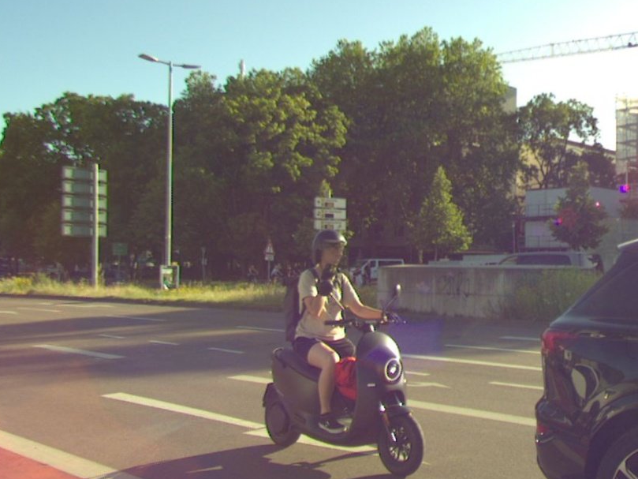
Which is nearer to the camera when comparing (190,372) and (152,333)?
(190,372)

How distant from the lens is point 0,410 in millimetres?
8849

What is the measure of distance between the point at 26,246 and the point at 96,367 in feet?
252

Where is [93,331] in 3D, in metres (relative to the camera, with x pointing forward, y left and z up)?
(18.26, 4.73, -1.94)

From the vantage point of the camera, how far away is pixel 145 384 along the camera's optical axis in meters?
10.1

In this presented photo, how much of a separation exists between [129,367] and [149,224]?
50.8m

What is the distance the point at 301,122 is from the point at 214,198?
31.2 ft

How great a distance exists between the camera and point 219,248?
67795 mm

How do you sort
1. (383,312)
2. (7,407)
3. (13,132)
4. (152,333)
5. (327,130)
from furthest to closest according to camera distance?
(13,132) → (327,130) → (152,333) → (7,407) → (383,312)

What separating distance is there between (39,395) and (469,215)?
7115 centimetres

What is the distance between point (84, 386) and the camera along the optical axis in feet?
33.2

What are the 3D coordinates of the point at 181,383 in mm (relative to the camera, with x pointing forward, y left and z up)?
(10168, 1619, -1712)

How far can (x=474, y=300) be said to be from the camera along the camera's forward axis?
54.4ft

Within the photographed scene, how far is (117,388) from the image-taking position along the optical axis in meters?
9.94

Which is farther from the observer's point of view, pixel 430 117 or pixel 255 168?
pixel 430 117

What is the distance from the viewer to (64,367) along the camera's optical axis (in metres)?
12.1

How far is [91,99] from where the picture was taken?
80895 millimetres

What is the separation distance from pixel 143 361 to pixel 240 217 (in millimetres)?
59557

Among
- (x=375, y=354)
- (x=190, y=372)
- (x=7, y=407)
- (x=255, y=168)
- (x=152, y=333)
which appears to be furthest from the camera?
(x=255, y=168)

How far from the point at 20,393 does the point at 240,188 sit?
6175 centimetres

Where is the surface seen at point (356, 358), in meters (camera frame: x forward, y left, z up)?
(5.89, -0.29, -0.86)

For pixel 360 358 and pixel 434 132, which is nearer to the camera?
pixel 360 358

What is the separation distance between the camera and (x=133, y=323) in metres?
20.2
